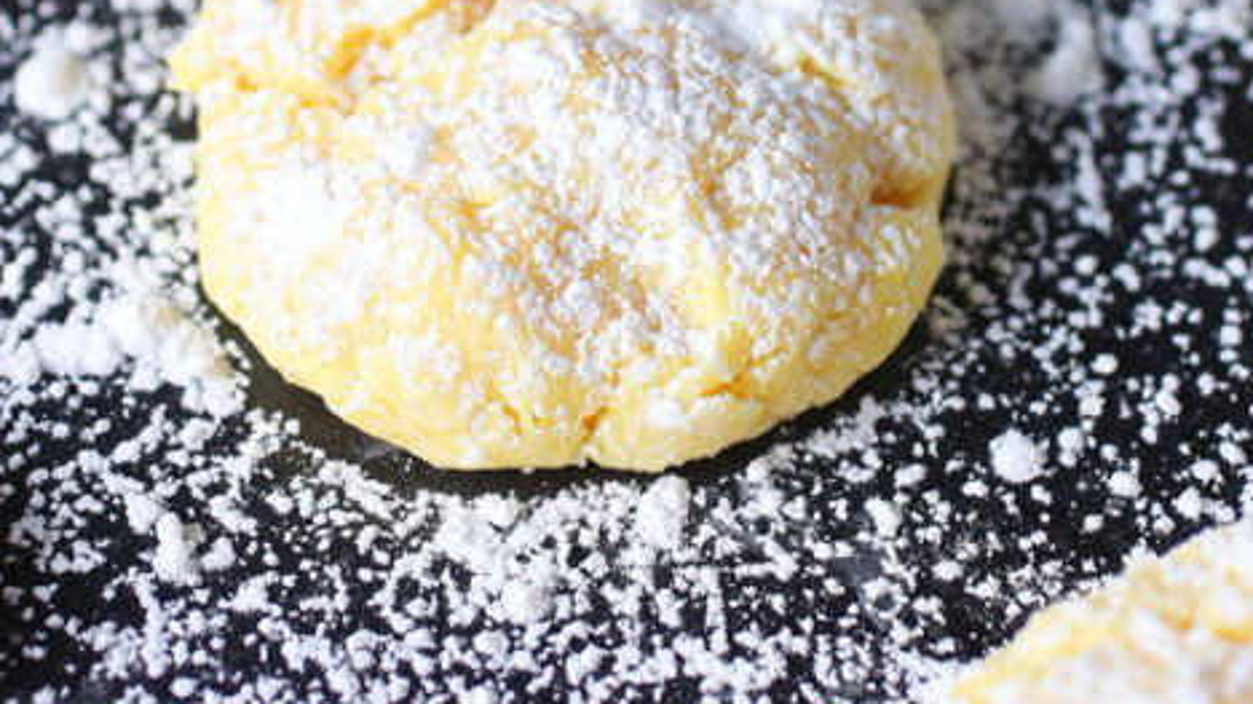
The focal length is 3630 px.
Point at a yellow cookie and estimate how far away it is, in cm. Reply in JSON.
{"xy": [558, 140], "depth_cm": 24.8}
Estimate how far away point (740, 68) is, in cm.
25.4
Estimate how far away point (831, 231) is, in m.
0.248
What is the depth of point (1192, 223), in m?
0.263
